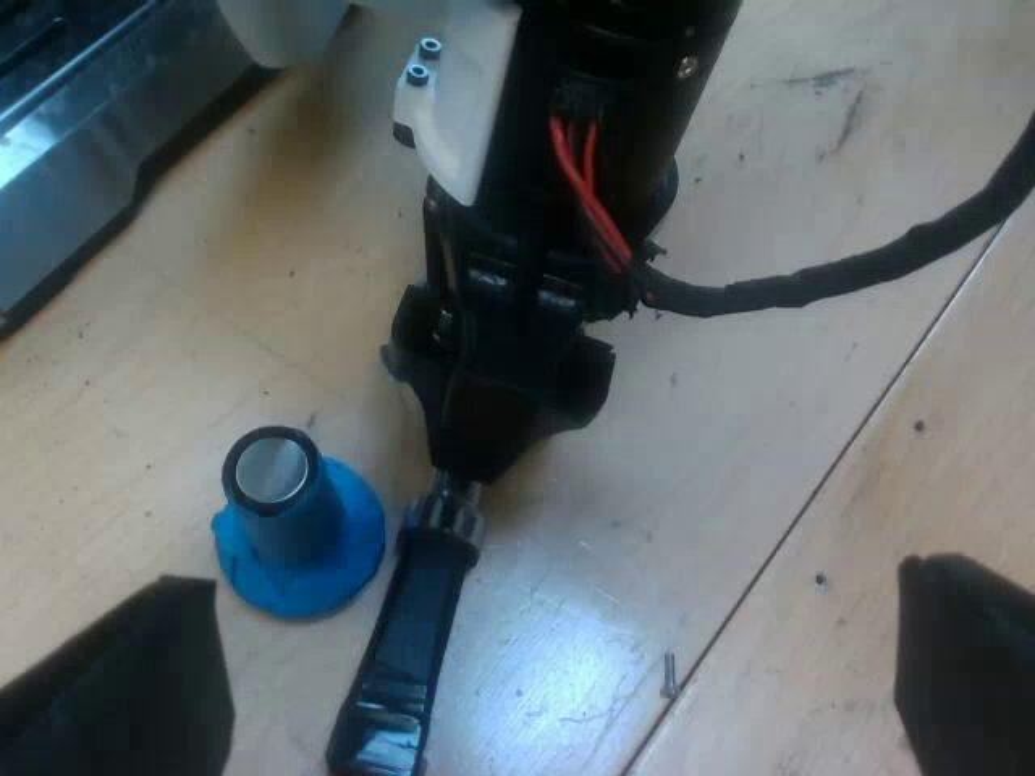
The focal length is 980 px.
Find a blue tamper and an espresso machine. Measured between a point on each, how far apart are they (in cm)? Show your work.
Blue tamper: pixel (298, 518), depth ~ 25.4 cm
Espresso machine: pixel (73, 146), depth ~ 30.3 cm
Gap in the image plane ~ 13.5 cm
Depth gap = 30.3 - 25.4 = 4.9 cm
Total distance = sqrt(gap in the image plane**2 + depth gap**2) = sqrt(13.5**2 + 4.9**2) = 14.4 cm
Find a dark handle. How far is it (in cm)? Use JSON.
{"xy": [405, 647], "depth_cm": 28.1}
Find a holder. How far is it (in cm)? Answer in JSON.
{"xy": [311, 571], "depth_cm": 29.0}
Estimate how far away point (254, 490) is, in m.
0.25
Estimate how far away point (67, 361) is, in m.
0.33
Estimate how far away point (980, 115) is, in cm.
40.5
